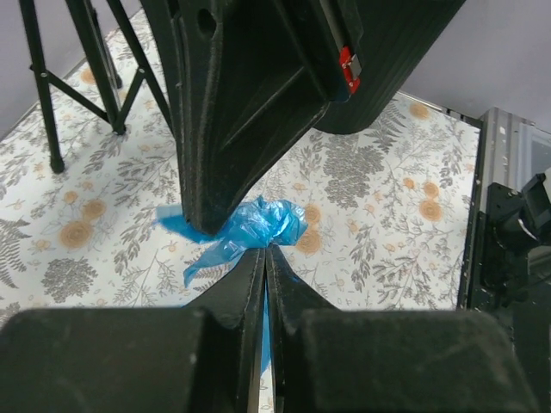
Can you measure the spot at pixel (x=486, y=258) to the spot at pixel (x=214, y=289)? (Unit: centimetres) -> Approximately 55.7 cm.
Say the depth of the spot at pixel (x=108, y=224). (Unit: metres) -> 0.458 m or so.
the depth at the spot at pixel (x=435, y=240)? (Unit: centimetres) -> Looks like 52.4 cm.
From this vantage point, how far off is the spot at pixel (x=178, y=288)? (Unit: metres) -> Maybe 0.434 m.
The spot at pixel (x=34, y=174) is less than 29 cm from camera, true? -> no
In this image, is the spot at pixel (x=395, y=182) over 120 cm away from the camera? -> no
